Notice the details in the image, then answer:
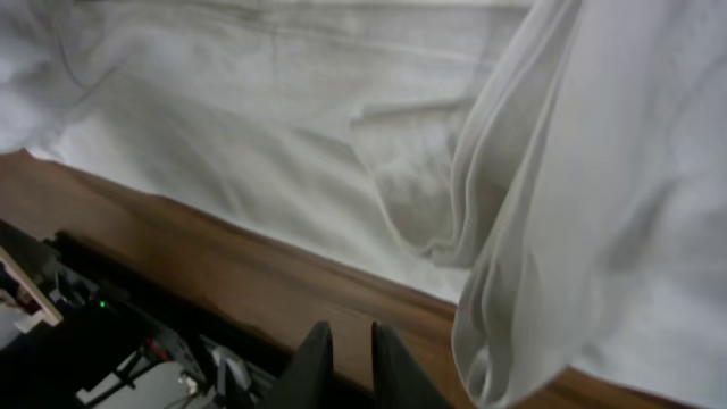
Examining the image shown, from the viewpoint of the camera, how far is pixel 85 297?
356 mm

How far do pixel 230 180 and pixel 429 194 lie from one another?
10.6 cm

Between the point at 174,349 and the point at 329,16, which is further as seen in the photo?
the point at 174,349

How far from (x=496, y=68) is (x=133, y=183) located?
0.769 feet

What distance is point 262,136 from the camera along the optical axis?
0.503 feet

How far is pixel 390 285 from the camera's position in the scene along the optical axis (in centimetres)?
16.6

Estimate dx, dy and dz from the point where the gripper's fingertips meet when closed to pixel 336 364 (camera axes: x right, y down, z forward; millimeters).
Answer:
(-15, 69, 143)

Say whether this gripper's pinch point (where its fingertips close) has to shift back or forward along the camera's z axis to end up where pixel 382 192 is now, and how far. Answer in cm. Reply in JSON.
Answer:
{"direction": "forward", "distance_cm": 4.1}

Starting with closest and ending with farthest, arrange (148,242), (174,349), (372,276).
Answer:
(372,276), (148,242), (174,349)

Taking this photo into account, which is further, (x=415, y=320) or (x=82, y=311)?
(x=82, y=311)

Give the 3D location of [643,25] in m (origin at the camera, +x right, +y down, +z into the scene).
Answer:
(0.058, -0.037, 0.075)

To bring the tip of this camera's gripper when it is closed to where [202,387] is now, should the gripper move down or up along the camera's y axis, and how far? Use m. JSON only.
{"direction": "down", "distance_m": 0.130}

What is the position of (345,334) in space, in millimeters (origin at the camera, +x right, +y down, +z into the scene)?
(-8, 75, 210)

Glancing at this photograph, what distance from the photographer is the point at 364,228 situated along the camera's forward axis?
15.3 cm

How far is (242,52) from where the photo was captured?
0.440ft

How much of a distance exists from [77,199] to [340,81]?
308 millimetres

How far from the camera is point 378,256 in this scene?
0.16 m

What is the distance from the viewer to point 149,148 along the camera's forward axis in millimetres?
204

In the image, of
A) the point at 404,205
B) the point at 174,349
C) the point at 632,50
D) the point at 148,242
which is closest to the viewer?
the point at 632,50

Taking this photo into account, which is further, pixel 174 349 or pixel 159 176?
pixel 174 349

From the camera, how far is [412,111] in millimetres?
113

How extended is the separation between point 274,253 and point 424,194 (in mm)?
106

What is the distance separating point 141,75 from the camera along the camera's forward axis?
17.2 centimetres

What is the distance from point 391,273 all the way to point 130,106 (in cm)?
15.9

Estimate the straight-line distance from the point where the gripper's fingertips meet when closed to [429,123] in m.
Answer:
0.07

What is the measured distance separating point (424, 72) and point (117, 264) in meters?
0.38

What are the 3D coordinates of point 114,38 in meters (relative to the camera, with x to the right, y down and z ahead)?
(-0.107, -0.072, 0.159)
